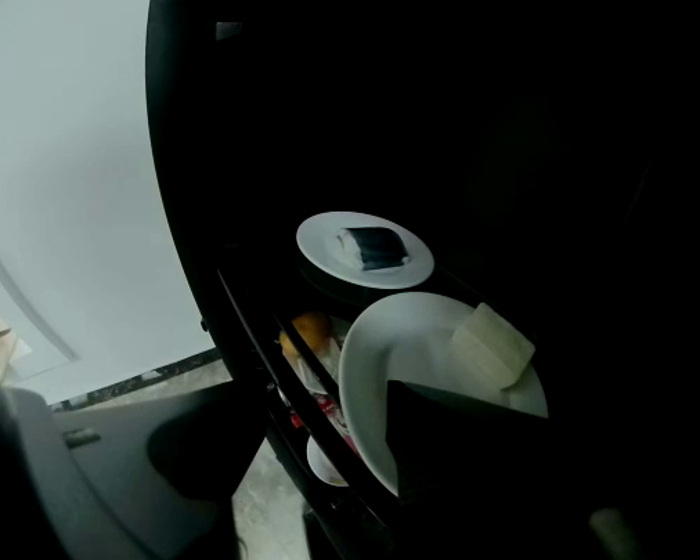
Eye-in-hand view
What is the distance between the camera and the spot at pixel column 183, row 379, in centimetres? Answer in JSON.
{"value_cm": 60.2}

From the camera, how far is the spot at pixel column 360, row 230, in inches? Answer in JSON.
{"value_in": 8.1}

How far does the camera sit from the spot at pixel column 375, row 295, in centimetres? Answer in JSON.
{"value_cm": 17.3}

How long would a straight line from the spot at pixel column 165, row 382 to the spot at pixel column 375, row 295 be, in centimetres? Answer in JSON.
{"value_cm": 90.1}

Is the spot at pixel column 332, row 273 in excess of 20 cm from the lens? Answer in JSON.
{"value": false}

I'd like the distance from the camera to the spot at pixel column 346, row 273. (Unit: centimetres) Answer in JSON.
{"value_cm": 17.7}

